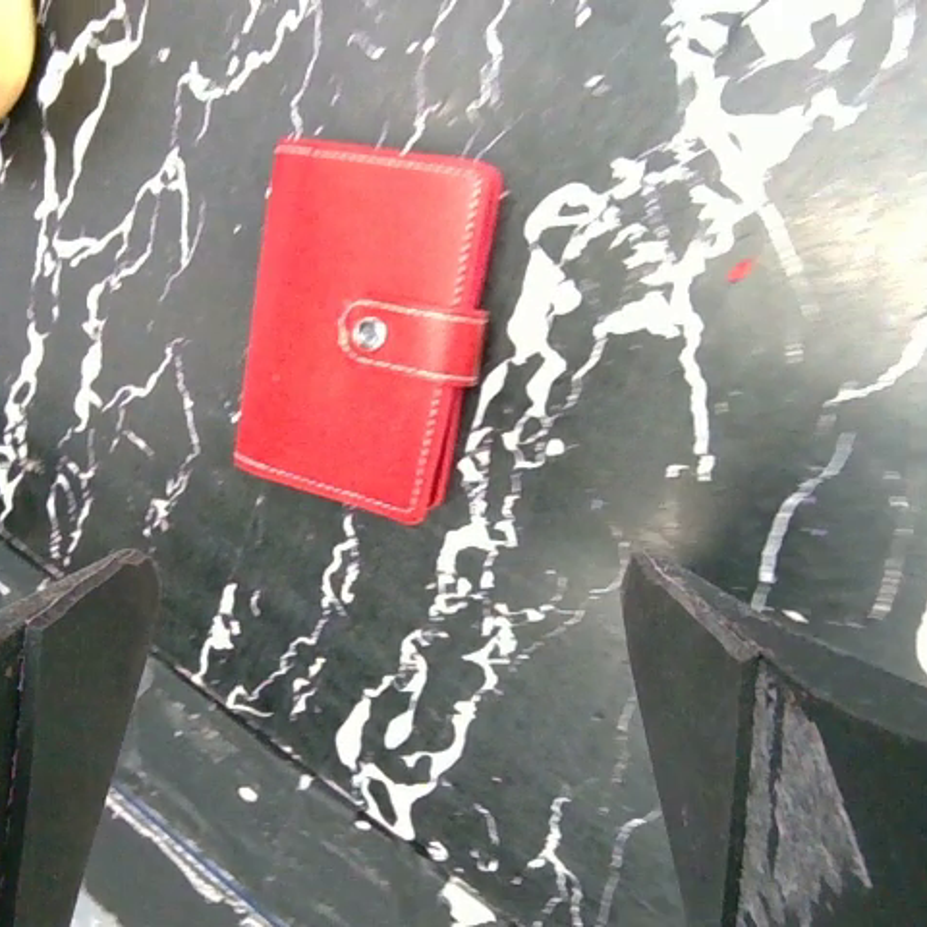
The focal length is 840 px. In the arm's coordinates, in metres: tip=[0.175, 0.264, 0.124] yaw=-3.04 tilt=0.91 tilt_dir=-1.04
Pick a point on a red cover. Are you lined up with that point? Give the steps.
Red cover: at (367, 317)
Where the gripper would land, going straight down: (573, 507)
Error right in the picture: about -0.053 m
Error up in the picture: about 0.055 m
Picture right, in the arm's axes = (cos(yaw), sin(yaw)) = (cos(-3.04), sin(-3.04)) = (-0.995, -0.101)
Picture up, in the arm's axes = (-sin(yaw), cos(yaw)) = (0.101, -0.995)
Move = error right * picture right + error up * picture up = -0.053 * (-0.995, -0.101) + 0.055 * (0.101, -0.995) = (0.058, -0.049) m
New position = tip + move = (0.175, 0.264) + (0.058, -0.049) = (0.233, 0.215) m
Length of the move = sqrt(0.058^2 + (-0.049)^2) = 0.076 m
Lined up (within 0.02 m)? 0.076 >= 0.02, so no
